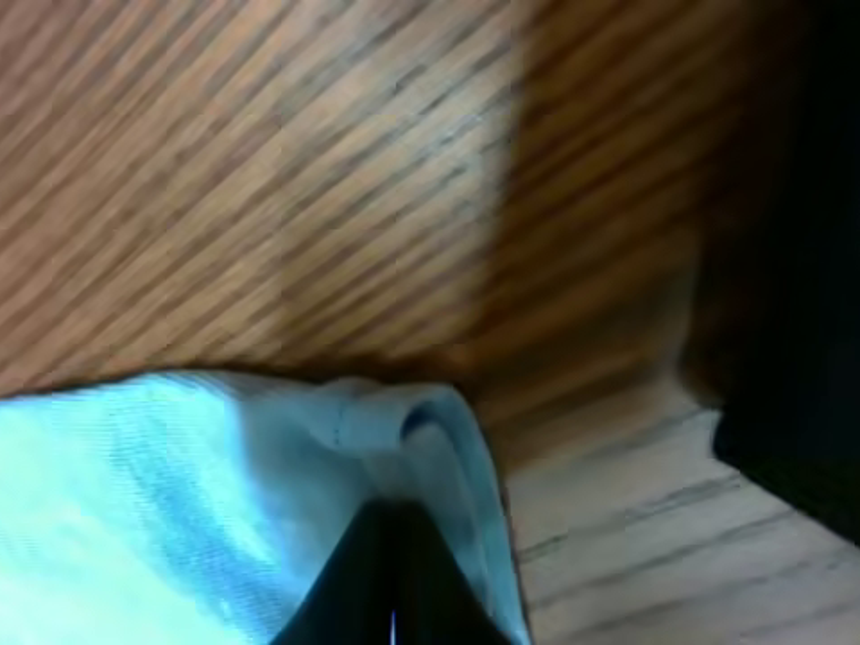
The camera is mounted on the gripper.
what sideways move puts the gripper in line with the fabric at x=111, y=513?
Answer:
Left by 5.2 cm.
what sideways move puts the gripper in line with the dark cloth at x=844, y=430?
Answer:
Right by 4.7 cm.
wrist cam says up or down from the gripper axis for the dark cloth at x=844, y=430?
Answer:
Up.
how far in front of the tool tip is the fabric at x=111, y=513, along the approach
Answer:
1.1 cm.
